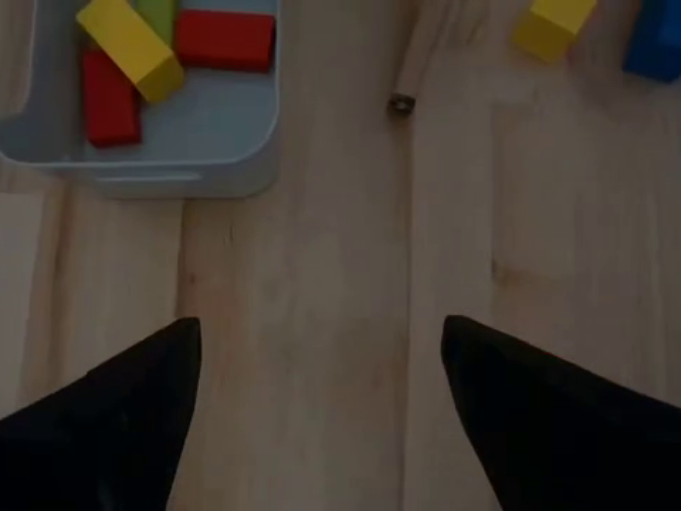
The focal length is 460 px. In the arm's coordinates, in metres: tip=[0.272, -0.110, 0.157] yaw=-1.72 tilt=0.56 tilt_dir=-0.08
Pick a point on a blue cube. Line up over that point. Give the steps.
Blue cube: pixel (678, 23)
Spot straight below the gripper: (314, 350)
Error right in the picture ≈ 0.201 m
Error up in the picture ≈ 0.173 m
Picture right, in the arm's axes = (cos(yaw), sin(yaw)) = (cos(-1.72), sin(-1.72)) = (-0.149, -0.989)
Picture up, in the arm's axes = (-sin(yaw), cos(yaw)) = (0.989, -0.149)
Move = error right × picture right + error up × picture up = 0.201 × (-0.149, -0.989) + 0.173 × (0.989, -0.149) = (0.141, -0.225) m
Goal = tip + move = (0.272, -0.110) + (0.141, -0.225) = (0.413, -0.335) m
Distance to move = √(0.141² + (-0.225)²) = 0.266 m
Lined up already (within 0.02 m)? 0.266 ≥ 0.02, so no
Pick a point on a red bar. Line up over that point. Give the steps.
Red bar: pixel (224, 40)
Spot straight below the gripper: (314, 350)
Error right in the picture ≈ -0.052 m
Error up in the picture ≈ 0.184 m
Picture right, in the arm's axes = (cos(yaw), sin(yaw)) = (cos(-1.72), sin(-1.72)) = (-0.149, -0.989)
Picture up, in the arm's axes = (-sin(yaw), cos(yaw)) = (0.989, -0.149)
Move = error right × picture right + error up × picture up = -0.052 × (-0.149, -0.989) + 0.184 × (0.989, -0.149) = (0.190, 0.024) m
Goal = tip + move = (0.272, -0.110) + (0.190, 0.024) = (0.462, -0.086) m
Distance to move = √(0.190² + 0.024²) = 0.192 m
Lined up already (within 0.02 m)? 0.192 ≥ 0.02, so no
